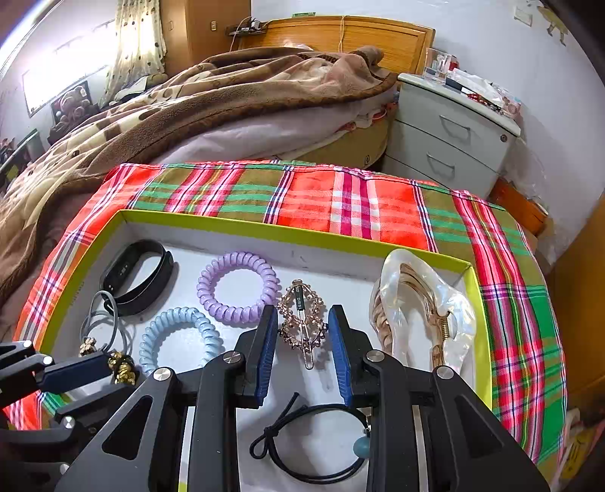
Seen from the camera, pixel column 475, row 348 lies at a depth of 0.098 m.
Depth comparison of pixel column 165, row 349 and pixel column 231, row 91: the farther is pixel column 231, row 91.
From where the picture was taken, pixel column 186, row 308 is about 0.130 m away.
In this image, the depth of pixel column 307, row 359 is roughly 0.118 m.
